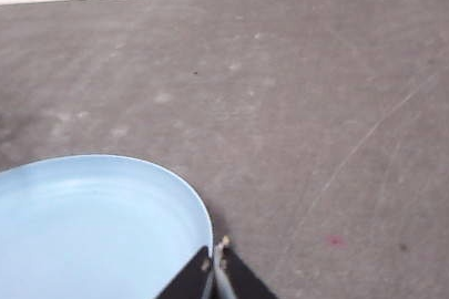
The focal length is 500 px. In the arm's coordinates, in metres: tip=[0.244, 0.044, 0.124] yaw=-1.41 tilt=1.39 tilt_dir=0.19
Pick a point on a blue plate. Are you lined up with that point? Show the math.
Blue plate: at (42, 257)
Where the gripper would land, going straight down: below the picture
Offset right in the picture ≈ -0.117 m
Offset up in the picture ≈ 0.132 m
Picture right, in the arm's axes = (cos(yaw), sin(yaw)) = (cos(-1.41), sin(-1.41)) = (0.160, -0.987)
Picture up, in the arm's axes = (-sin(yaw), cos(yaw)) = (0.987, 0.160)
Move = offset right × picture right + offset up × picture up = -0.117 × (0.160, -0.987) + 0.132 × (0.987, 0.160) = (0.112, 0.137) m
New position = tip + move = (0.244, 0.044) + (0.112, 0.137) = (0.356, 0.181) m
Distance to move = √(0.112² + 0.137²) = 0.177 m
Lined up (within 0.02 m)? 0.177 ≥ 0.02, so no
